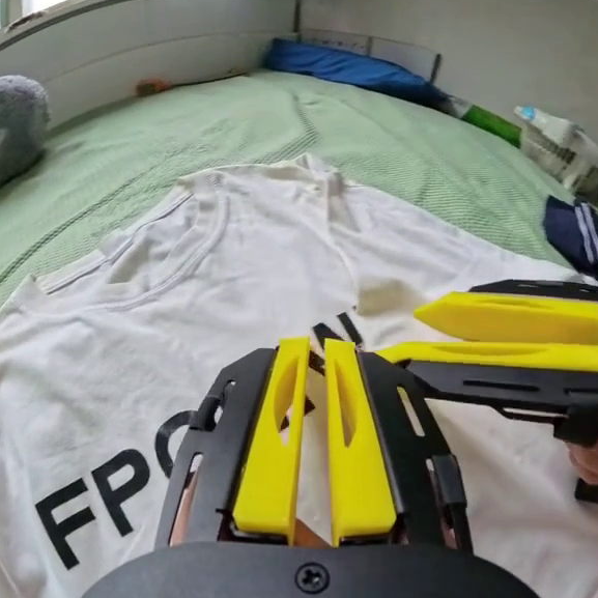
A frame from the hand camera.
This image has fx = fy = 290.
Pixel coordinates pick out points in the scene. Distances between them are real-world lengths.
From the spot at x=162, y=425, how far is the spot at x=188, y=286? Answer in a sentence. They're about 0.105 m apart.
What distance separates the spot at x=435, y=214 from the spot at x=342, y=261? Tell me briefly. Close to 0.150 m.
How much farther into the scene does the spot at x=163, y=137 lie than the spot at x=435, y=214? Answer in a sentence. That's about 0.189 m.
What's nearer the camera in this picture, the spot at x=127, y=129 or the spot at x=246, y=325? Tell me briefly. The spot at x=246, y=325, by the look of it.
